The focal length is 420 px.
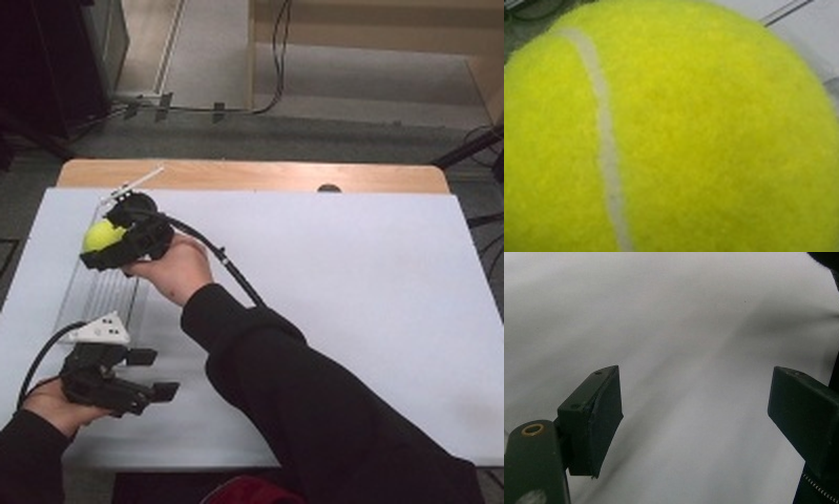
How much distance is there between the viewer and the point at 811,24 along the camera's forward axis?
0.673 feet

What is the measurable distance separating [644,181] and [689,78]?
0.052 feet

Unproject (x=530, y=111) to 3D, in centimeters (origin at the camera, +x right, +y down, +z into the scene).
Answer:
(-2.1, -0.2, 6.1)

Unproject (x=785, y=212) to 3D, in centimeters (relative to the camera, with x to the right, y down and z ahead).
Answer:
(1.6, 1.3, 6.3)

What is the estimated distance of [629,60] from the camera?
0.06 metres

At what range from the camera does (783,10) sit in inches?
7.07

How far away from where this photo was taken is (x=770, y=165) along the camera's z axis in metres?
0.06

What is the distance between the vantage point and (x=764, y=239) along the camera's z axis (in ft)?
0.20

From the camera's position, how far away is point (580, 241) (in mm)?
56

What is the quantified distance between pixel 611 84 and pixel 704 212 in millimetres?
22

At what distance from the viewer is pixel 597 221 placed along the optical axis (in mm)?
56

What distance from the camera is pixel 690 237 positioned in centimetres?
5.8

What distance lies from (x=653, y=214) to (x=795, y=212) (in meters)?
0.02

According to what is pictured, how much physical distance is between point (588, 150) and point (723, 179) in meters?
0.02

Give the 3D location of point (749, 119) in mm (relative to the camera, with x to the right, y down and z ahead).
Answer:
(11, -1, 62)

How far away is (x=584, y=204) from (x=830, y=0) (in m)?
0.17

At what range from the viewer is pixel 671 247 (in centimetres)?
5.7
